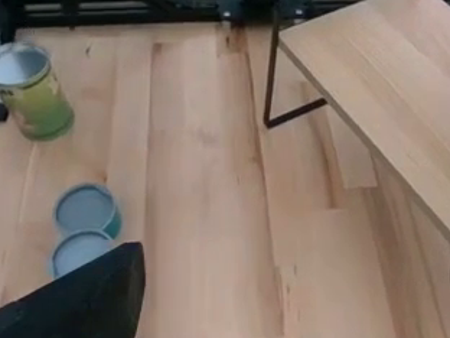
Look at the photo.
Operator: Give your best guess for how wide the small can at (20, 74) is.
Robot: 0.063m
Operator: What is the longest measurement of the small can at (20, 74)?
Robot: 0.116m
